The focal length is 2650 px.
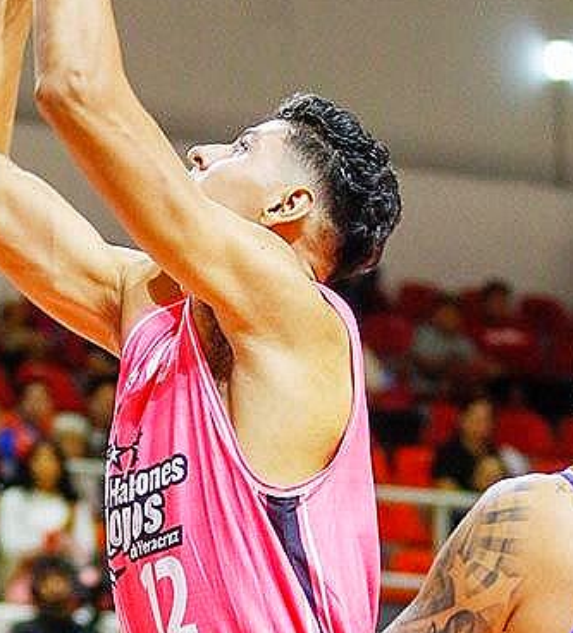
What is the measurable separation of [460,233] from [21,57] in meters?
16.2

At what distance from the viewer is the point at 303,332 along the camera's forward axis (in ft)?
12.5

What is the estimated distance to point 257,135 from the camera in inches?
159

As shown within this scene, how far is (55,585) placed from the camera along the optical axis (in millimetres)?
12535

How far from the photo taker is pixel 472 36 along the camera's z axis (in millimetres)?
20746

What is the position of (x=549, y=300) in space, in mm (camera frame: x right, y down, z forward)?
(1996, -122, 20212)

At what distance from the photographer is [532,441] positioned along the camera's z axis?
18.2 meters

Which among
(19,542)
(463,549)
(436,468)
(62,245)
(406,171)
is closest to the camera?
(463,549)

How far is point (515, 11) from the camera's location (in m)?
20.8

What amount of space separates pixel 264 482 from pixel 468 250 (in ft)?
55.3

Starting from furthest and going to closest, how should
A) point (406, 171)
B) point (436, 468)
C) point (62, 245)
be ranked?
point (406, 171) > point (436, 468) > point (62, 245)

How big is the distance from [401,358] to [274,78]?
7.58 feet

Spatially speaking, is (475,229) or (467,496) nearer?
(467,496)

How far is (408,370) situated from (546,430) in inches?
47.0

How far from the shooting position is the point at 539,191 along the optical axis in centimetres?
2080

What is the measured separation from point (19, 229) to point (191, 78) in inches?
595

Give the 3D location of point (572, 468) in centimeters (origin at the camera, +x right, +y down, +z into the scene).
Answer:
(37, 20, 349)

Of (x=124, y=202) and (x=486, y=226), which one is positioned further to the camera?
(x=486, y=226)

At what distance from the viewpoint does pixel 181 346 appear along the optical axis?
392 centimetres

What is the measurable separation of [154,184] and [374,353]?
15.2 metres

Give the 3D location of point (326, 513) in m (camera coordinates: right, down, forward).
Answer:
(0.06, 0.28, 3.78)

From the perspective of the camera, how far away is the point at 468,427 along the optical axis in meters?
16.9
